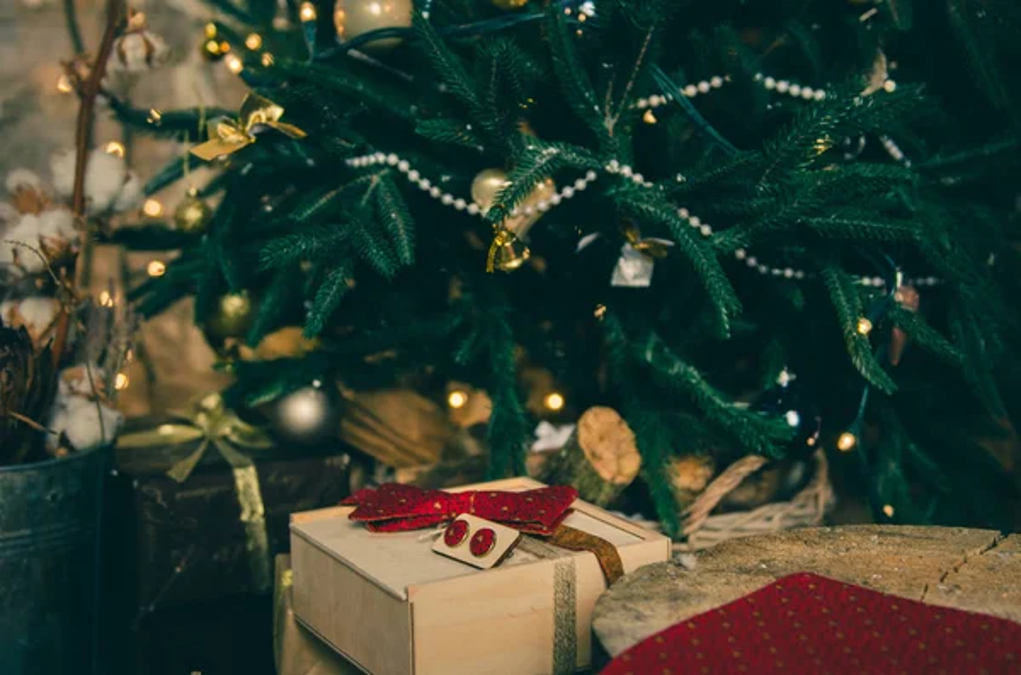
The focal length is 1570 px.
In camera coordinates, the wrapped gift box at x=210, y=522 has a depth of 1260 mm.
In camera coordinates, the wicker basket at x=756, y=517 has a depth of 1290 mm.
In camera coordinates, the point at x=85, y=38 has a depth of 1457 mm.
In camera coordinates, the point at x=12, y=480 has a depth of 1161 mm.
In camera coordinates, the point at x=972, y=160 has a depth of 1288 mm.
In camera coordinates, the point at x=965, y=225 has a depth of 1296 mm.
